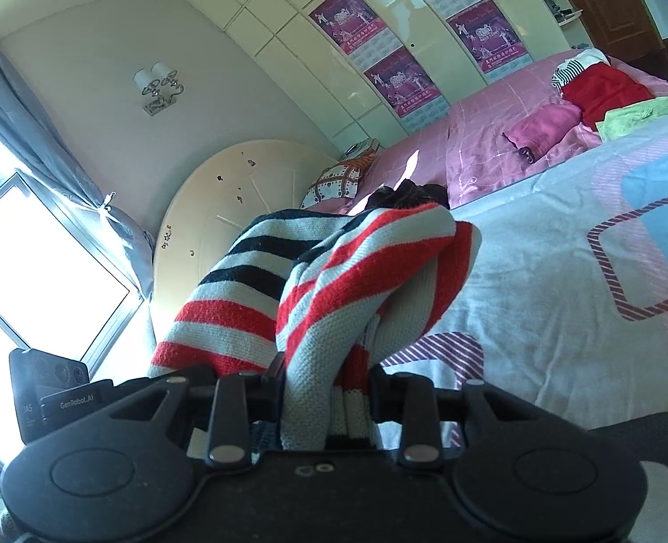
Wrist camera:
Query: What is the depth value of point (316, 478)? Tell me briefly.
Result: Point (316, 478) has a depth from the camera of 53 mm.
Query: Find the distance between point (297, 57) and point (529, 86). Tell me briefly.
Result: The distance separating point (297, 57) and point (529, 86) is roughly 1752 mm.
Query: Now find how far point (252, 131) is from point (554, 331). Answer in a sentence.
Result: Taking depth into account, point (554, 331) and point (252, 131) are 2181 mm apart.
Query: Please tell me the depth of point (252, 131) as seen from the camera. Answer in a sentence.
Result: By my estimate, point (252, 131) is 2013 mm from the camera.
Query: Point (529, 86) — depth? Answer in a sentence.
Result: The distance between the camera and point (529, 86) comes out to 1086 mm.
Query: Please compare point (181, 200) and point (72, 338) and say which is nearer to the camera. Answer in a sentence.
Result: Weighing point (181, 200) against point (72, 338) for camera distance, the nearer is point (72, 338).
Query: Of point (554, 331) and point (297, 57), which lies nearer to the camera? Answer in a sentence.
Result: When point (554, 331) and point (297, 57) are compared by distance to the camera, the closer is point (554, 331).
Query: How far do you reckon point (72, 338) is from point (181, 200)? Tell me briefly.
Result: The estimated distance from point (181, 200) to point (72, 338) is 824 mm.
